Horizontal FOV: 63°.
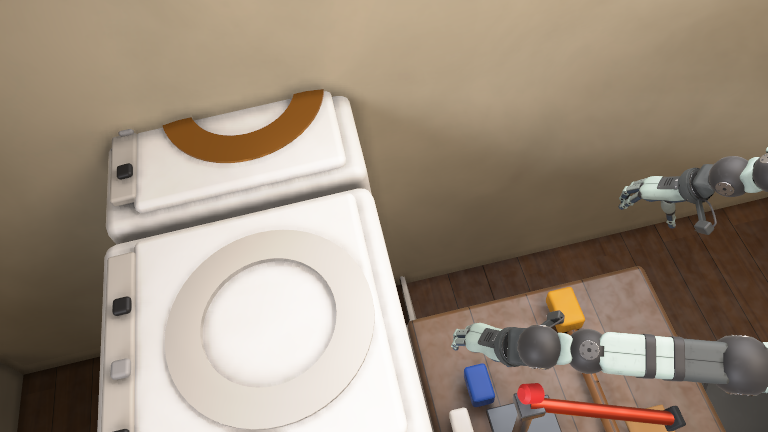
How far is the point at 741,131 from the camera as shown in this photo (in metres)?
2.031

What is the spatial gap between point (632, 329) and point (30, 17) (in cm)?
140.8

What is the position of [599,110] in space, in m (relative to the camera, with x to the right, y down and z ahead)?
(0.617, -0.302, 1.779)

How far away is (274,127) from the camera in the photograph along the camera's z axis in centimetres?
142.5

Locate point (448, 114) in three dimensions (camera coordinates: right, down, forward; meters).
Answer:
(0.172, -0.270, 1.655)

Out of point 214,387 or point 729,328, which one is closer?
point 214,387

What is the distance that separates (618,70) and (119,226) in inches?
51.45

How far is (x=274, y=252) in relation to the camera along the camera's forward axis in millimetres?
1245

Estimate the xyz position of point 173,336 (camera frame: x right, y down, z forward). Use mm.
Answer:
(-397, 227, 1171)

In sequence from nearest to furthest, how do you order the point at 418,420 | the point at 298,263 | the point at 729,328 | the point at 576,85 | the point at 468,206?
the point at 418,420 < the point at 298,263 < the point at 576,85 < the point at 468,206 < the point at 729,328

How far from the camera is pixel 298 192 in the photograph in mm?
1387

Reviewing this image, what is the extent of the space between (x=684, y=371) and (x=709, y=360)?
0.041 m

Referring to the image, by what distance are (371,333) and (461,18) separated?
2.409 feet

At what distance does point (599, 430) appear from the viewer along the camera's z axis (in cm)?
130.6

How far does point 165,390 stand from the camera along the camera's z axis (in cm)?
112.6

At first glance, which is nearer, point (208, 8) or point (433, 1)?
point (208, 8)

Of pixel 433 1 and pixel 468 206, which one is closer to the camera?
pixel 433 1

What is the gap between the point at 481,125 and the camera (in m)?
1.722

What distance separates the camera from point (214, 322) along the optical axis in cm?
118.9

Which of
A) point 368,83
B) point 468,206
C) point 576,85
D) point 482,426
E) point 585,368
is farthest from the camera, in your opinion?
point 468,206

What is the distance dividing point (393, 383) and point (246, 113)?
0.743 metres

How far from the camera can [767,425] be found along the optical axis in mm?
1792

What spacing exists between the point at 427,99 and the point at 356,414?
2.755 feet
